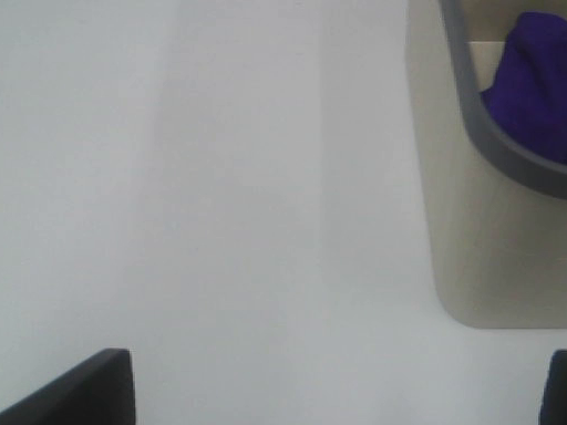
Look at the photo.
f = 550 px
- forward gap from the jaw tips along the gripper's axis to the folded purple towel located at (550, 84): 0.371 meters
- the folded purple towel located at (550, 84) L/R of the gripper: right
